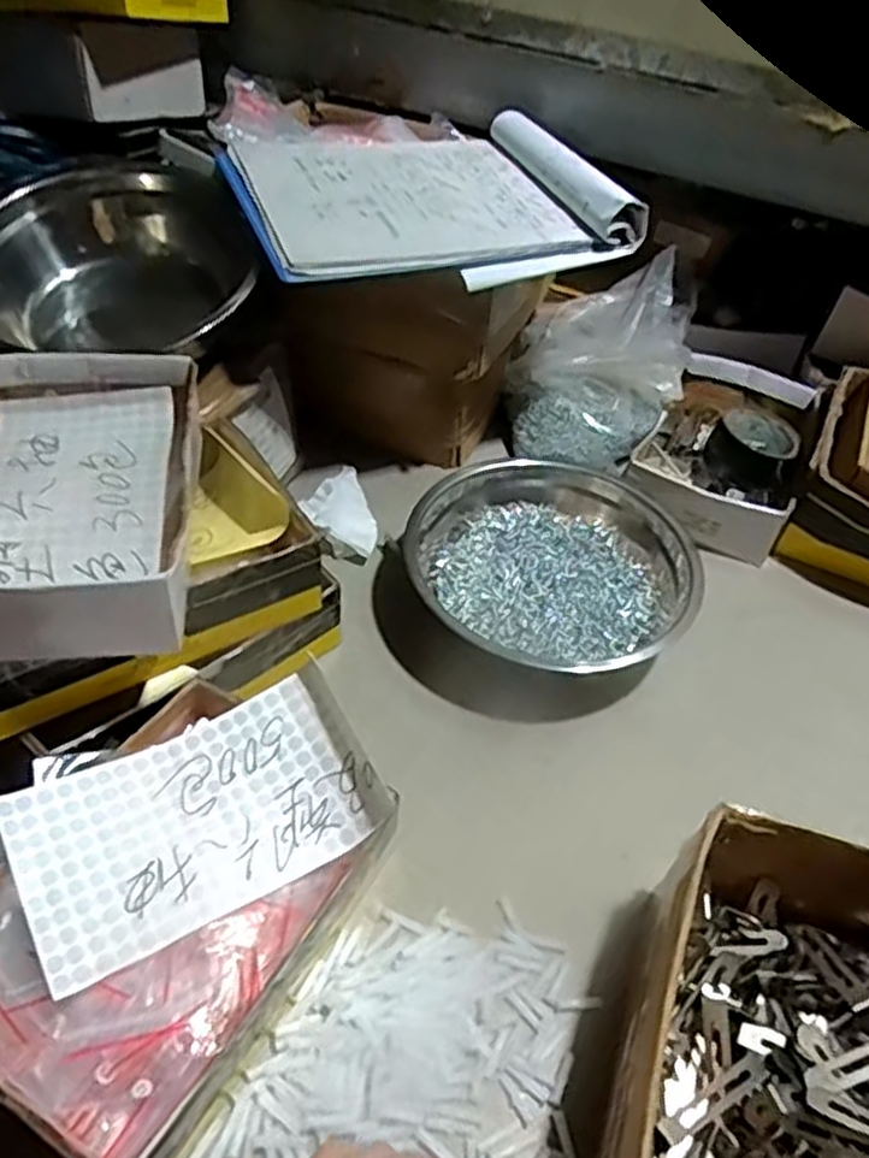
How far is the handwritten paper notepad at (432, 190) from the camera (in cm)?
74.1
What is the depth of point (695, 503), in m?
0.843
